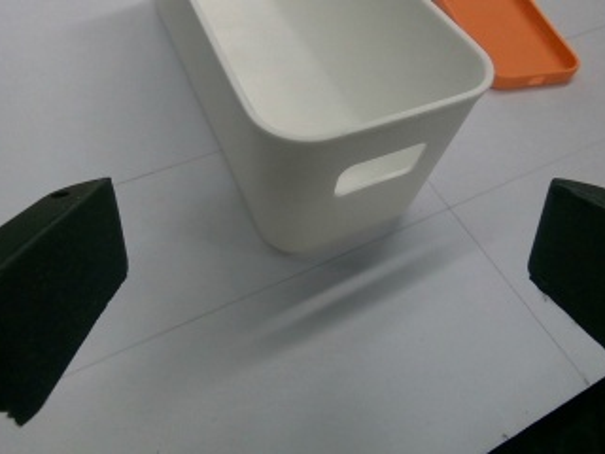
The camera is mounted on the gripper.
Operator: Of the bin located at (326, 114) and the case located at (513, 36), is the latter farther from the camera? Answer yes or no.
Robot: yes
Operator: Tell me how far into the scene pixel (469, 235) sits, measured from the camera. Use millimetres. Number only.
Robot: 228
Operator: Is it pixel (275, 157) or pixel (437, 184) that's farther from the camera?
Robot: pixel (437, 184)
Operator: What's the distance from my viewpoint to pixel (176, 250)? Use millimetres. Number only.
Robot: 212
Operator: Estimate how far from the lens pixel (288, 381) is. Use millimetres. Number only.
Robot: 182
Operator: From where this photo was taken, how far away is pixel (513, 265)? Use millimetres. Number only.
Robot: 219
